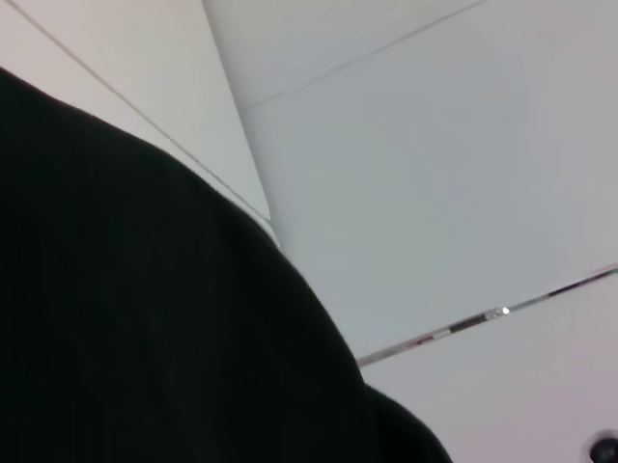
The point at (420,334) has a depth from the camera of 63.0 centimetres.
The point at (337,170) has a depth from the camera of 70.2 centimetres.
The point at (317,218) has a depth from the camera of 69.4 centimetres.
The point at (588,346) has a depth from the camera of 58.6 centimetres.
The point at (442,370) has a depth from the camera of 61.6 centimetres.
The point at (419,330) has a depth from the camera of 63.2 centimetres.
